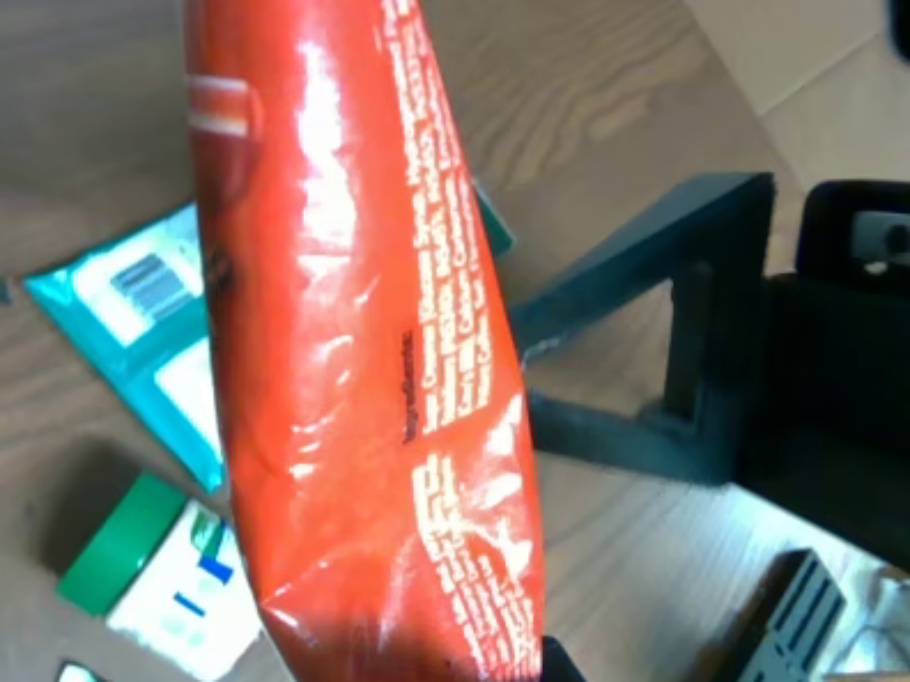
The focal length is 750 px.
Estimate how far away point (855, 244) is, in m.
0.153
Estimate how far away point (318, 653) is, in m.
0.061
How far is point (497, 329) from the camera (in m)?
0.064
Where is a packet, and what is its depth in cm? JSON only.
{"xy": [373, 414], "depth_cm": 5.8}
